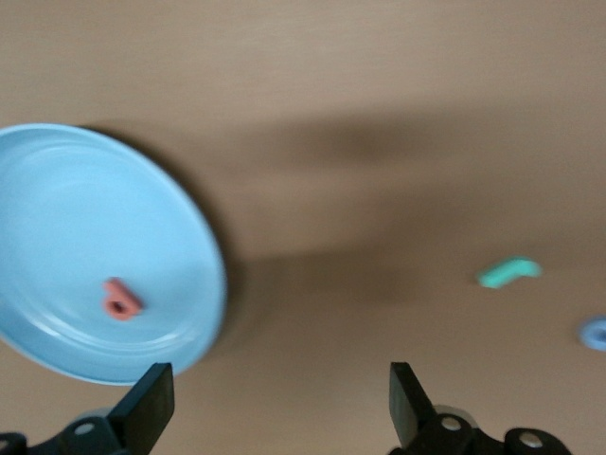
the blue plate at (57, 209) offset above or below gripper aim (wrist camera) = 70 millimeters up
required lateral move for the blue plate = Left
